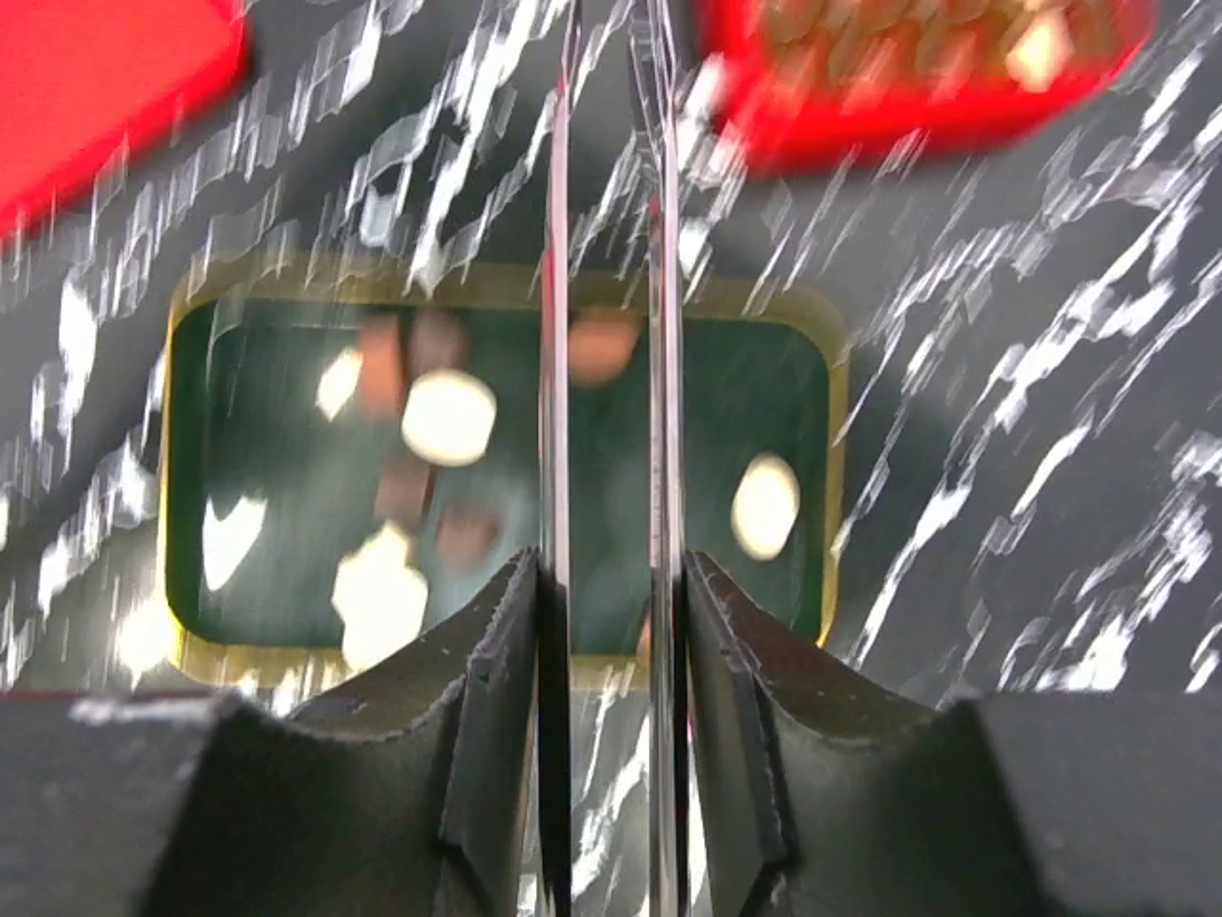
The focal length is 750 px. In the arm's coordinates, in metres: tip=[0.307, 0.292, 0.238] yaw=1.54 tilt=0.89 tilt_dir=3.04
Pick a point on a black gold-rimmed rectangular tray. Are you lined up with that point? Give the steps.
Black gold-rimmed rectangular tray: pixel (249, 440)
Where the gripper would land if it went straight down: (579, 515)
Gap right in the image ≈ -0.158 m
Gap up in the image ≈ 0.038 m
Image right, in the arm's axes = (cos(yaw), sin(yaw)) = (cos(1.54), sin(1.54)) = (0.031, 1.000)
Image up, in the arm's axes = (-sin(yaw), cos(yaw)) = (-1.000, 0.031)
Move = gap right × image right + gap up × image up = -0.158 × (0.031, 1.000) + 0.038 × (-1.000, 0.031) = (-0.043, -0.157) m
Goal = tip + move = (0.307, 0.292) + (-0.043, -0.157) = (0.264, 0.135) m
Length of the move = √((-0.043)² + (-0.157)²) = 0.163 m
Lined up (within 0.02 m)? 0.163 ≥ 0.02, so no
